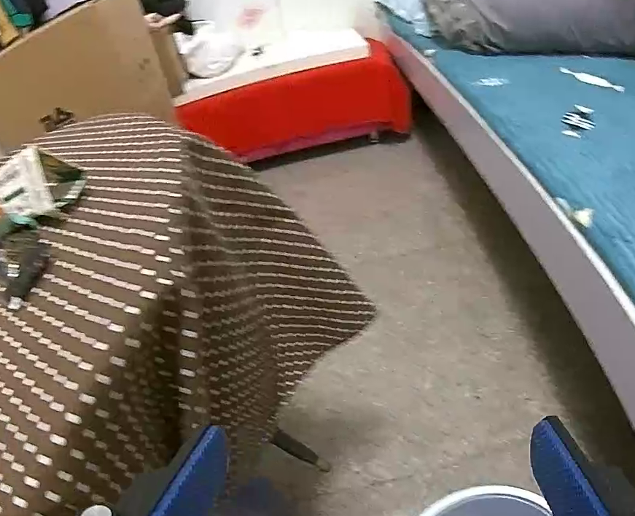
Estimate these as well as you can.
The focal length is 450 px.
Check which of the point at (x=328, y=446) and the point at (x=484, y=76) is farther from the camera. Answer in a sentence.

The point at (x=484, y=76) is the farther one.

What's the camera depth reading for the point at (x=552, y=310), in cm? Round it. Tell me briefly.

96 cm from the camera.

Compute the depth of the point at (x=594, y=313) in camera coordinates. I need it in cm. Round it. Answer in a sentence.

It's about 56 cm away.

